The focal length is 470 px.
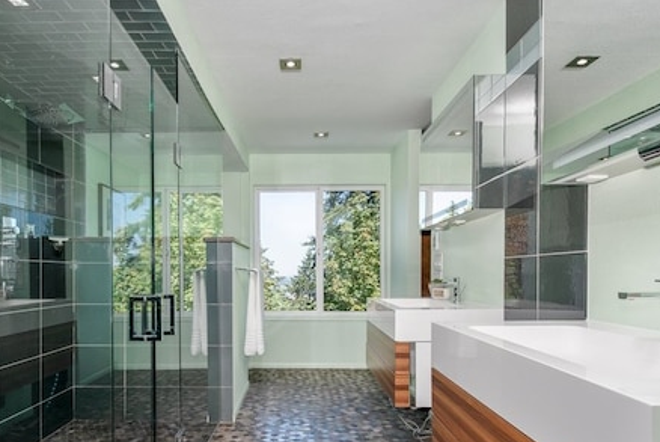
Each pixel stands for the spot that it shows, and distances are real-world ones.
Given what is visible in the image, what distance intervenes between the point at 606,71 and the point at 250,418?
9.87ft

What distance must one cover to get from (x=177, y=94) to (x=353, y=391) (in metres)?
3.11

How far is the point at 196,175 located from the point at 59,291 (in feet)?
3.25

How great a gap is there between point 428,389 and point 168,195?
222 cm

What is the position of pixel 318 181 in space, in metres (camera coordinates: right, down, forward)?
(-0.15, -0.45, 5.62)

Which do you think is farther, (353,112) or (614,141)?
(353,112)

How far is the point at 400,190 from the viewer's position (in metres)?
5.07

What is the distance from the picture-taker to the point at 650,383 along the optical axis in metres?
1.06

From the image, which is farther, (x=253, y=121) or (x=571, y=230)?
(x=253, y=121)

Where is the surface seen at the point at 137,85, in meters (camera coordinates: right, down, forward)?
(-0.77, -0.54, 1.85)

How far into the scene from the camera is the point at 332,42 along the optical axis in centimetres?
299

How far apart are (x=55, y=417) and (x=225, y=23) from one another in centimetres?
232

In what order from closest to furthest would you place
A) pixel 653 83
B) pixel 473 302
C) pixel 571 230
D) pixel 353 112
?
pixel 653 83 < pixel 571 230 < pixel 473 302 < pixel 353 112

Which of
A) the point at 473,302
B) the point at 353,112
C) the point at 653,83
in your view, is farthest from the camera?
the point at 353,112

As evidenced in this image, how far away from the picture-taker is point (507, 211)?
2.67m

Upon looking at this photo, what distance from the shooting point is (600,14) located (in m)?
1.81

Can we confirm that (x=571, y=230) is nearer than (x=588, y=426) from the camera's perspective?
No

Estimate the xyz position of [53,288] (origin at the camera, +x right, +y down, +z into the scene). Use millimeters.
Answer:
(-1511, 370, 2412)

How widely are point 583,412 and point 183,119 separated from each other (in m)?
2.14

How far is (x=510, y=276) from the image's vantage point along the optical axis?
267cm

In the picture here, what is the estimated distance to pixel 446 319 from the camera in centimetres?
320

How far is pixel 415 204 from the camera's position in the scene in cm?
454

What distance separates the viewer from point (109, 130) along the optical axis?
1750 mm
